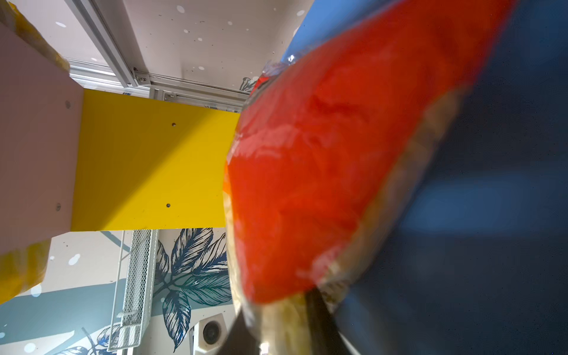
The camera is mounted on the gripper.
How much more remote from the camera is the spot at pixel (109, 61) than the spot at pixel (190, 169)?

Close to 2.4 in.

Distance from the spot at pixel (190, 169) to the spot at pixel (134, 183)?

approx 3.3 in

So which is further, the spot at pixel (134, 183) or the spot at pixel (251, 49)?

the spot at pixel (251, 49)

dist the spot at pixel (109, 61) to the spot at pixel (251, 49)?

The distance is about 11.4 in.

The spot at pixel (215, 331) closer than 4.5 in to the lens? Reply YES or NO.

NO.

